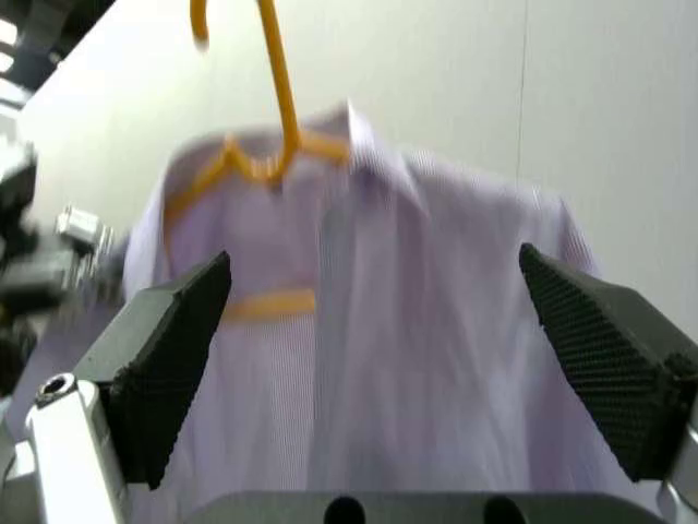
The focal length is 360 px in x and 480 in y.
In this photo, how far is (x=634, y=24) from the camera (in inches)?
22.25

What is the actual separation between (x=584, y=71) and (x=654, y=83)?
0.098 meters

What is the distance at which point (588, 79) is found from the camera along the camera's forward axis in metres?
0.594

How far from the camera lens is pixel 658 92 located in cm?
54.1

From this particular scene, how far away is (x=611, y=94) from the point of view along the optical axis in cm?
57.8

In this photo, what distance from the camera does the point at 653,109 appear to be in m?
0.541

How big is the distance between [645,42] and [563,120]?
5.34 inches

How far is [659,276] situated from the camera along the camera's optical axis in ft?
1.650

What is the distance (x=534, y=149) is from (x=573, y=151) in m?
0.059

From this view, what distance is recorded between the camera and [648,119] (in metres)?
0.543

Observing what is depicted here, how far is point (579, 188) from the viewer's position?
23.05 inches

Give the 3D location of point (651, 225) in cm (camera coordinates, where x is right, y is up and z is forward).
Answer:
(45.4, 4.4, 51.9)

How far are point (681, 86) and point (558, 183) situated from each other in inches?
7.26

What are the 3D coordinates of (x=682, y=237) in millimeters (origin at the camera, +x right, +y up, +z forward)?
(477, 29, 496)

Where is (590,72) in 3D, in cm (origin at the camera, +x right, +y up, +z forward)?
(41.5, 24.4, 59.3)

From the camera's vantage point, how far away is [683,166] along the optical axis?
50.9cm

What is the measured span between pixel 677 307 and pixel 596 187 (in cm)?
17.1
